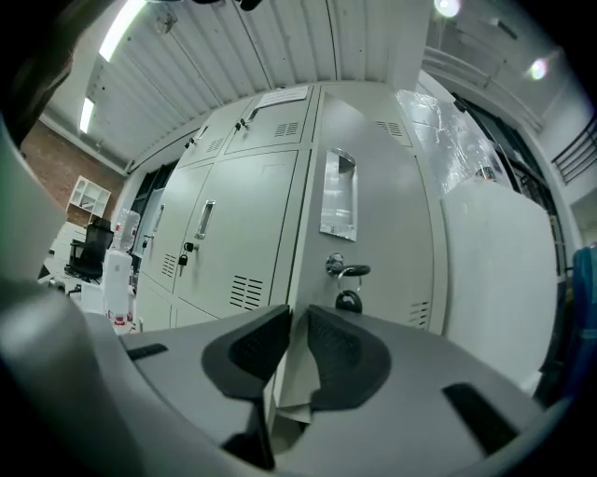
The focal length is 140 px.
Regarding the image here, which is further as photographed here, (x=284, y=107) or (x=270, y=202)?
(x=284, y=107)

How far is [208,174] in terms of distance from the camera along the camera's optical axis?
385 mm

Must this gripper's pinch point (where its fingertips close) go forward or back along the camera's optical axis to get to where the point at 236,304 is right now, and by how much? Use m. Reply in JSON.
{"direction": "forward", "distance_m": 0.144}

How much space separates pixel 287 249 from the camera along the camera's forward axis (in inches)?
10.18

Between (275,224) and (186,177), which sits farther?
(186,177)

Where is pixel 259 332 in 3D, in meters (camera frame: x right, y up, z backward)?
(-0.021, -0.054, -0.069)

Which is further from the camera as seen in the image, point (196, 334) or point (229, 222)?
point (229, 222)

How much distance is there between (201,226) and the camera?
0.327m

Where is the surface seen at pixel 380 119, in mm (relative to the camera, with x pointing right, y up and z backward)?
(238, 335, -300)

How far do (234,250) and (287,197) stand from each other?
159 millimetres

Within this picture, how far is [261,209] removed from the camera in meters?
0.296

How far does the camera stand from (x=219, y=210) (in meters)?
0.327

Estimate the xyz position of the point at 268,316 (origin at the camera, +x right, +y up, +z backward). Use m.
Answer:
(-0.019, -0.053, -0.085)

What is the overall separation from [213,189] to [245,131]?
244mm

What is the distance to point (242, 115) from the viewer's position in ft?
1.518

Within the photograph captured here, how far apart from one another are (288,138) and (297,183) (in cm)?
16.6

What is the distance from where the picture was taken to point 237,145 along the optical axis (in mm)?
392

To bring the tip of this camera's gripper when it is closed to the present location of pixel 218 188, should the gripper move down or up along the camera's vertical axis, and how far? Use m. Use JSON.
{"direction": "up", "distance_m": 0.184}

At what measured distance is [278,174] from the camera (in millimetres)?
313

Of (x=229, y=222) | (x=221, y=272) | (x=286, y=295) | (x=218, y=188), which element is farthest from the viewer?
(x=218, y=188)

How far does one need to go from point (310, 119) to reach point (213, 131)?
0.444m

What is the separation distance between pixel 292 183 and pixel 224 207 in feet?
0.588

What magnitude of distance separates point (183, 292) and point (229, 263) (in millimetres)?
173

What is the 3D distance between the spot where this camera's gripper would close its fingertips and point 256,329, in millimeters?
42

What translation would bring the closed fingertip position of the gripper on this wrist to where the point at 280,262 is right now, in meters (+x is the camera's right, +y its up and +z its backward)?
(-0.024, 0.004, -0.148)

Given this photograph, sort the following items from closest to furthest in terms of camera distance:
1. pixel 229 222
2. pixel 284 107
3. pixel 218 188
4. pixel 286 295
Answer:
pixel 286 295
pixel 229 222
pixel 218 188
pixel 284 107

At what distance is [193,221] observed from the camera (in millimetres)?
342
